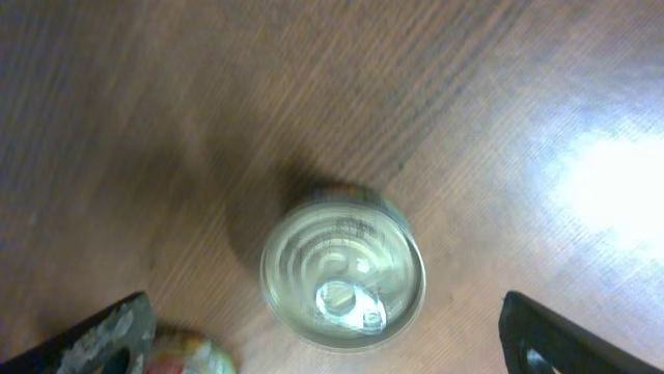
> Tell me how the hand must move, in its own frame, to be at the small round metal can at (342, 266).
right by 0.2in; down by 1.0in; forward by 2.1in
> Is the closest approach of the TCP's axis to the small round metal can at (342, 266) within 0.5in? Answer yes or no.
no
